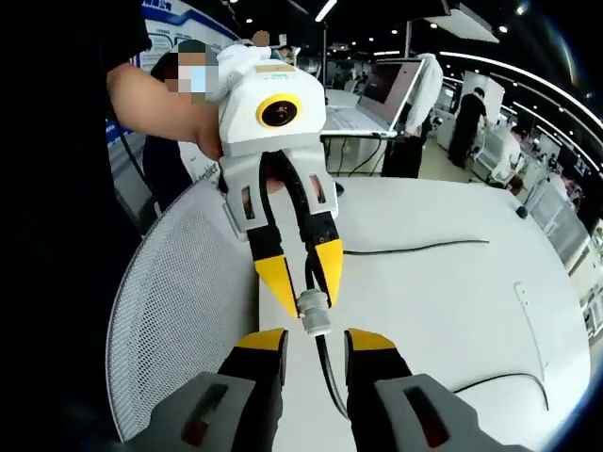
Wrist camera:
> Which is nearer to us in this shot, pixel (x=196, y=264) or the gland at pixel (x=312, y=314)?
the gland at pixel (x=312, y=314)
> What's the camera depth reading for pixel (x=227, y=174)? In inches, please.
5.0 inches
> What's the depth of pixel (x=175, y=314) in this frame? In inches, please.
7.2 inches
